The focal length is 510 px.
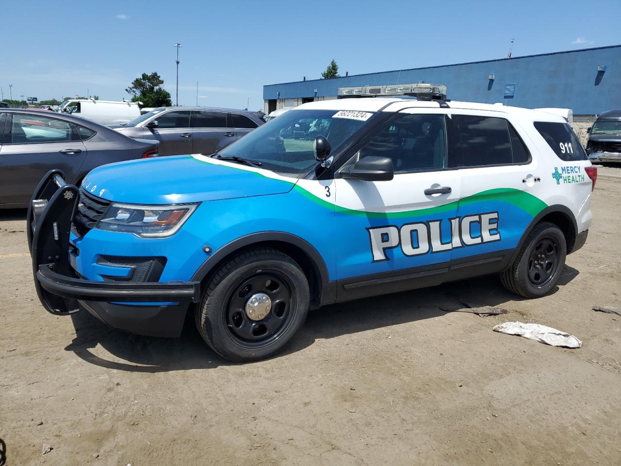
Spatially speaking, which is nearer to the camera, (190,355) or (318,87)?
(190,355)

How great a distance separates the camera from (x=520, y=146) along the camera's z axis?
484 centimetres

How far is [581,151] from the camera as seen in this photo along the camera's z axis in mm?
5473

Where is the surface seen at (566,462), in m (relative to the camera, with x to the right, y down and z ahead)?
(1.40, 1.25, 2.78)

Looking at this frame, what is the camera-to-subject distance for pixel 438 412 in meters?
3.15

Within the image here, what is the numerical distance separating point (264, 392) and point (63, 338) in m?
1.66

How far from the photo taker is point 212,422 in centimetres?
291

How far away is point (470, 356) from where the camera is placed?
3957 millimetres

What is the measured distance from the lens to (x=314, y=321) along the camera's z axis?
4418 mm

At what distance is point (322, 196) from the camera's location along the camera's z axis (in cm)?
366

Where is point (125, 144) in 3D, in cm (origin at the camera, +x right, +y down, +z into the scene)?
(-269, -128, 738)

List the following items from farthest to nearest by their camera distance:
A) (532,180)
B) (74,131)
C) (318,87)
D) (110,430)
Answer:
(318,87)
(74,131)
(532,180)
(110,430)

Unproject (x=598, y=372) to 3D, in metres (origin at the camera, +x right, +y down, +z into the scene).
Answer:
(2.17, 1.05, 3.84)

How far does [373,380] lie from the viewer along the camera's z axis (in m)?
3.48

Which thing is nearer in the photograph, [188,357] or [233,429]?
[233,429]

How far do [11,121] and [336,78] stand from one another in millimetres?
40941

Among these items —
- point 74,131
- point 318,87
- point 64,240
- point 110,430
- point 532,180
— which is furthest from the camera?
point 318,87

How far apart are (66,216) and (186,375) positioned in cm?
132

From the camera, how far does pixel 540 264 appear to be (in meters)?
5.27

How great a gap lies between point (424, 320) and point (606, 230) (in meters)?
5.79

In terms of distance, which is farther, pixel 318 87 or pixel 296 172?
pixel 318 87

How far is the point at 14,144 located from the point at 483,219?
618 cm

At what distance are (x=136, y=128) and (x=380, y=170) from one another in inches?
343
